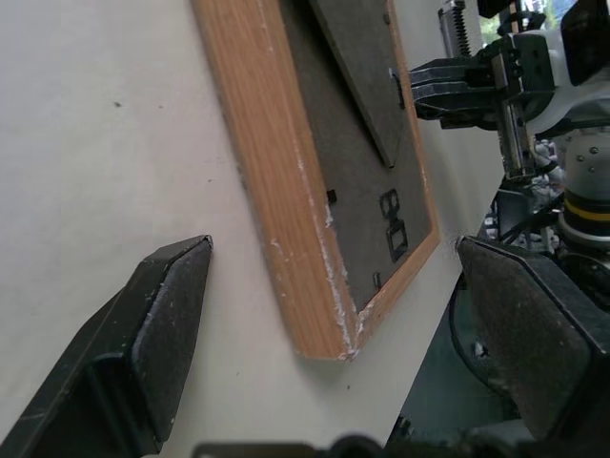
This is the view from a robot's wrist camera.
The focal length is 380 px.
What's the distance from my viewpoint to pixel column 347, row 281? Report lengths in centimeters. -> It's about 11.7 cm away.
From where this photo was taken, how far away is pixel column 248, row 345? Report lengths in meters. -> Approximately 0.113 m.
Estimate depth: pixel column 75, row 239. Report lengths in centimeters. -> 8.0 cm, roughly.
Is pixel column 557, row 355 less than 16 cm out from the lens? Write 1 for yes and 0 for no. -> 1
